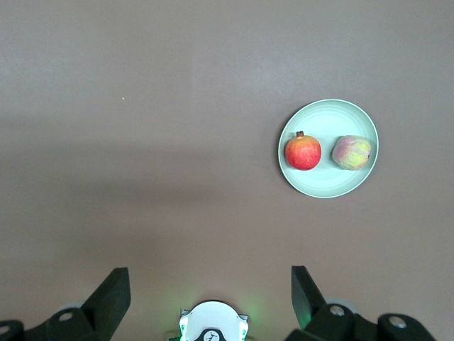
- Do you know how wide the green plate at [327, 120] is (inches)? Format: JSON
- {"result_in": 9}
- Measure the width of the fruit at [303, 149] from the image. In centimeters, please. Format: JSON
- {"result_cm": 8}
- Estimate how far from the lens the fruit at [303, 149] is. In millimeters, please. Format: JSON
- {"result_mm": 571}
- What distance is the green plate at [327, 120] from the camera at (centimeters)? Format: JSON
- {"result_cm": 62}
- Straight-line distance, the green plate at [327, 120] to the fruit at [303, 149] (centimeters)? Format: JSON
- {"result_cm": 11}
